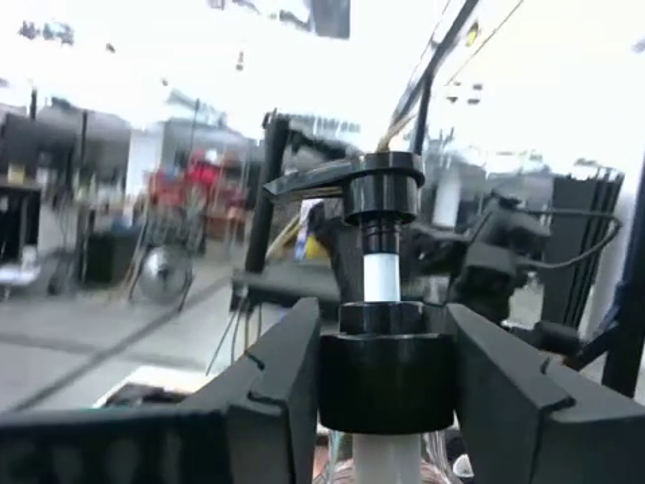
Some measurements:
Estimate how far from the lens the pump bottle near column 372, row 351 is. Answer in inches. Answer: 3.5 inches
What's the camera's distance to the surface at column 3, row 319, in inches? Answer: 125.3 inches
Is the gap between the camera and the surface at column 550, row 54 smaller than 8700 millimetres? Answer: yes
